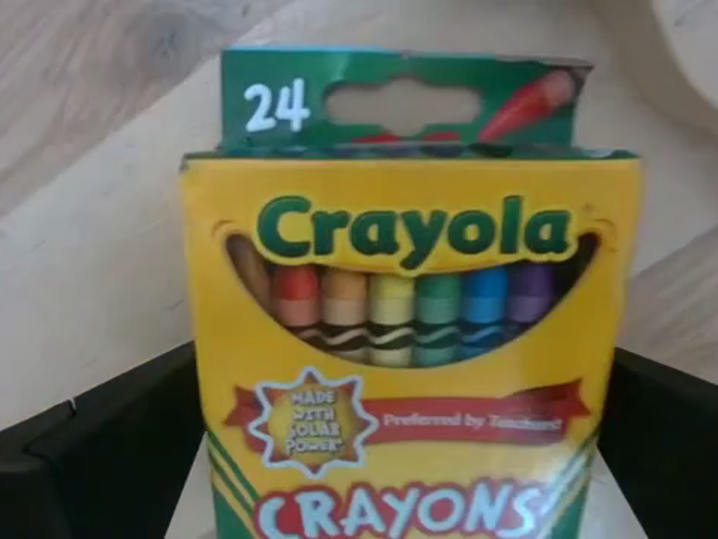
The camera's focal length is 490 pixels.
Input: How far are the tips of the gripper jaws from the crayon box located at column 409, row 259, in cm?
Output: 4.4 centimetres
